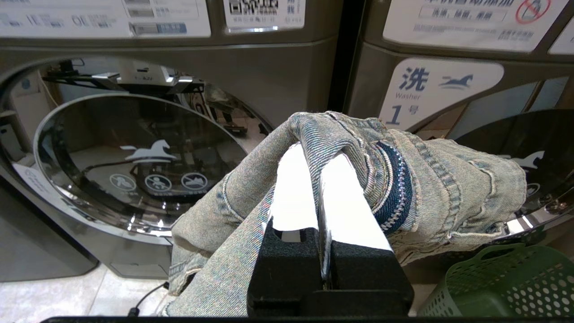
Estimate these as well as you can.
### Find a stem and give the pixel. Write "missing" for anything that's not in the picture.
missing

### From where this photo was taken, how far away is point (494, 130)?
From the lens, point (494, 130) is about 0.50 m away.

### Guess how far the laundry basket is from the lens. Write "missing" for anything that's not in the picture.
The depth of the laundry basket is 0.96 m.

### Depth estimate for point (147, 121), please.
From the viewpoint of this photo, point (147, 121) is 0.50 m away.

